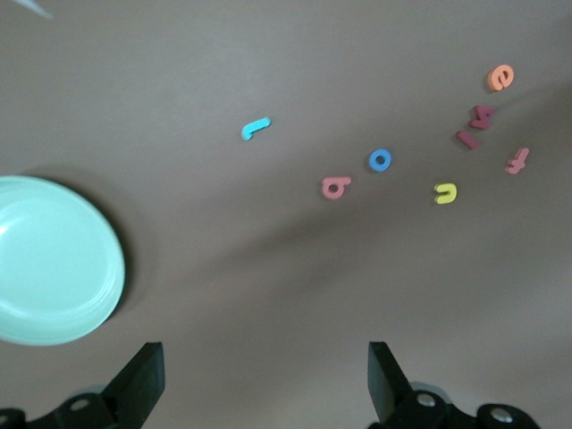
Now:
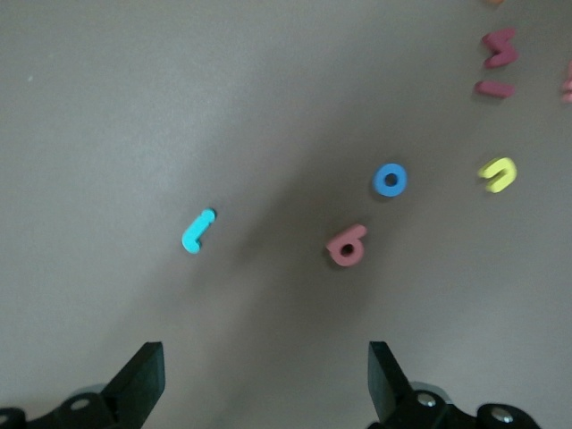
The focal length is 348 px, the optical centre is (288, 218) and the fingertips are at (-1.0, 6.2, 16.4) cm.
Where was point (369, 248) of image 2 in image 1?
[347, 195]
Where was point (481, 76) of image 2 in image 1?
[463, 128]
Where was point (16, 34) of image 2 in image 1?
out of view
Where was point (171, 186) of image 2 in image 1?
[253, 93]
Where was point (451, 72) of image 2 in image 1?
[447, 116]
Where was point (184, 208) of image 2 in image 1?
[254, 110]
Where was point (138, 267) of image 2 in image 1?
[207, 130]
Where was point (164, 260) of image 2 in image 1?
[225, 134]
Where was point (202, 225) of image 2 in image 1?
[259, 125]
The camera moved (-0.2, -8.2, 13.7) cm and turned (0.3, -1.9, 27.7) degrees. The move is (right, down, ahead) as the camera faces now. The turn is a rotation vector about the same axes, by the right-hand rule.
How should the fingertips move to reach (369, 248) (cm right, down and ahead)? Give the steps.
In image 1: (347, 195)
Lens distortion: small
Without the rotation = (347, 195) rotated by (-0.3, 1.9, -27.7) degrees = (341, 169)
Parallax in y = 169 − 248 = -79 px
Pixels from centre = 169 − 218 = -49 px
Depth = (focal length × move down − pixels from centre × move ahead) / parallax = (348 × (-8.2) − (-49) × 13.7) / (-79) = (-2853.6 − (-671.3)) / (-79) = -2182.3 / (-79) = 27.6 cm
Right of the camera = (x − centre x) × depth / focal length = (369 − 288) × 27.6 / 348 = 6.4 cm
Down from the camera = (y − centre y) × depth / focal length = (248 − 218) × 27.6 / 348 = 2.4 cm
From the fingertips = (right, down, depth) − fingertips = (6.4, 2.4, 27.6) − (-1.0, 6.2, 16.4) = (7.4, -3.8, 11.2) cm
Between the fingers? no
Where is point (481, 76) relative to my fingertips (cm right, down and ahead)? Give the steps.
In image 1: (463, 128)
Lens distortion: small
Without the rotation = (463, 128) rotated by (-0.3, 1.9, -27.7) degrees = (414, 54)
Parallax in x = 414 − 481 = -67 px
Pixels from centre = 414 − 288 = 126 px
Depth = (focal length × move right − pixels from centre × move ahead) / parallax = (348 × (-0.2) − 126 × 13.7) / (-67) = (-69.6 − 1726.2) / (-67) = -1795.8 / (-67) = 26.8 cm
Right of the camera ≈ 15.0 cm
Down from the camera ≈ -11.1 cm
From the fingertips = (right, down, depth) − fingertips = (15.0, -11.1, 26.8) − (-1.0, 6.2, 16.4) = (16.0, -17.3, 10.4) cm
Between the fingers? no
